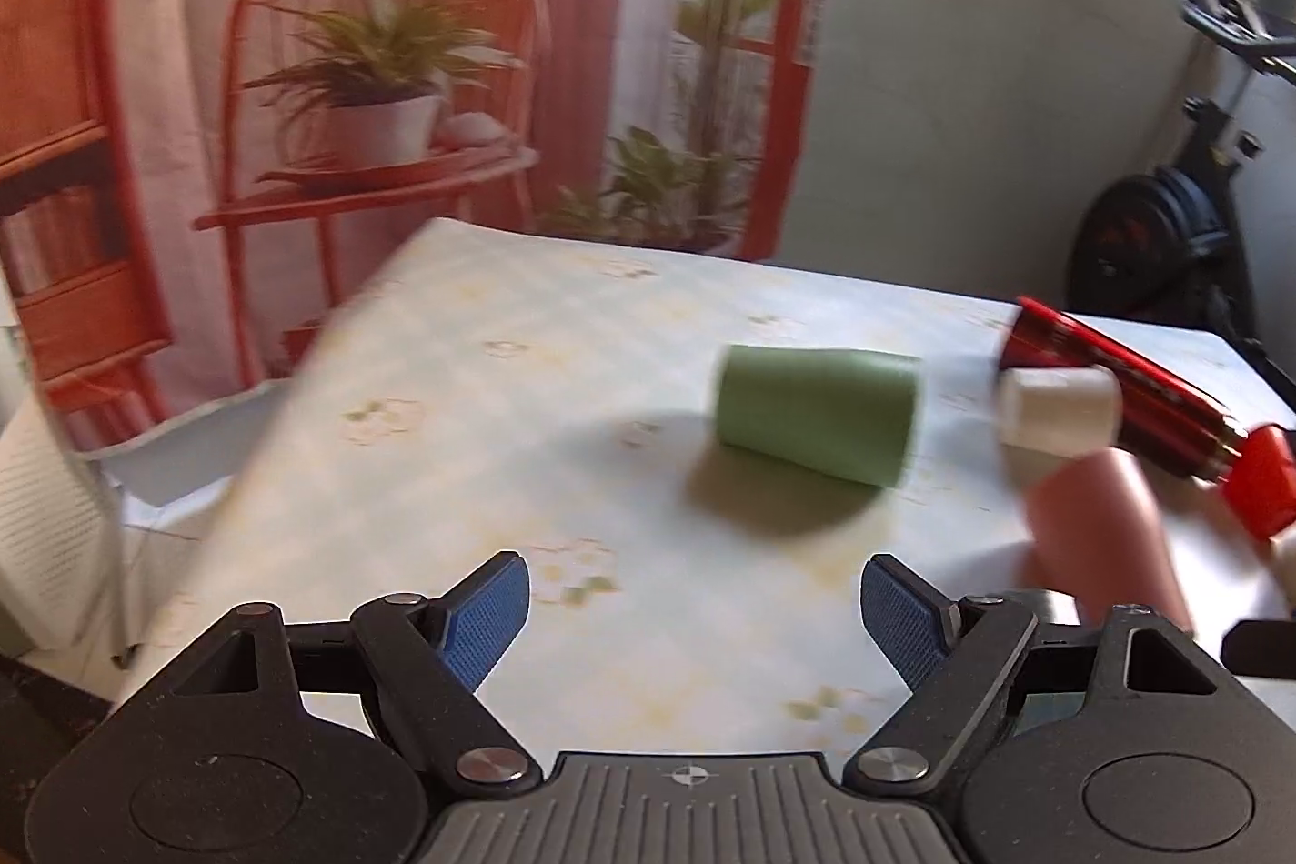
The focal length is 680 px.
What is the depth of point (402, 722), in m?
0.067
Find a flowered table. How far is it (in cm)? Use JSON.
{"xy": [524, 445], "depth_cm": 35.0}
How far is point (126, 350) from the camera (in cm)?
61.4
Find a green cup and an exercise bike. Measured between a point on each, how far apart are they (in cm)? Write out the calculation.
Green cup: pixel (819, 416), depth ≈ 32.8 cm
Exercise bike: pixel (1197, 226), depth ≈ 100.3 cm
Difference across the image ≈ 96.4 cm
Depth difference = 100.3 − 32.8 = 67.5 cm
Straight-line distance = √(difference across the image² + depth difference²) = √(96.4² + 67.5²) = 117.7 cm
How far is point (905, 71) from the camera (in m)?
1.271
